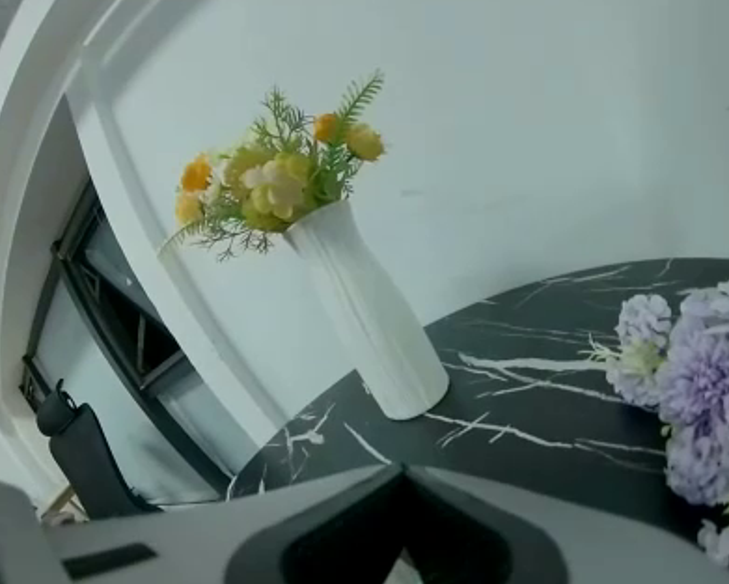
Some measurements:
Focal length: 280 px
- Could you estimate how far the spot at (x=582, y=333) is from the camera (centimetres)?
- 25.0 cm
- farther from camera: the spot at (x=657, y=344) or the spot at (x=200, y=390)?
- The spot at (x=200, y=390)
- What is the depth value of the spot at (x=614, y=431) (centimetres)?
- 13.4 cm
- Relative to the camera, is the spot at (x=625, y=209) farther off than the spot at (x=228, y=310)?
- No
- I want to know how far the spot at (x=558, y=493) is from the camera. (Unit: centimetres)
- 12.3 cm
